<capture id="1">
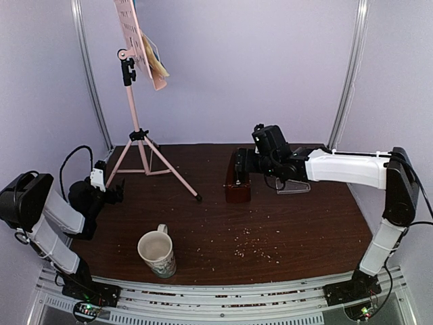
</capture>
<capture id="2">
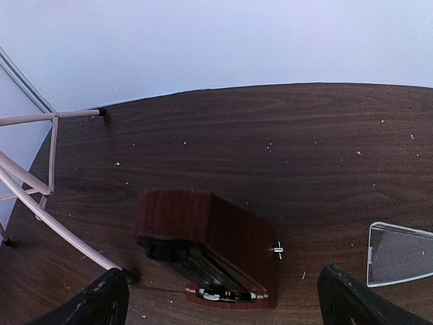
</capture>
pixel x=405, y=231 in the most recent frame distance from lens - 21.9 centimeters.
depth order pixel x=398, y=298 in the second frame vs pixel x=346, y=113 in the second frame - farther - Pixel x=346, y=113 in the second frame.
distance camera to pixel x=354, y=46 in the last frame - 31.6 centimeters.
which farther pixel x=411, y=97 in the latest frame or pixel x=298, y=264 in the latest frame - Pixel x=411, y=97 in the latest frame.
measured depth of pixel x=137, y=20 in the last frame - 34.4 centimeters.
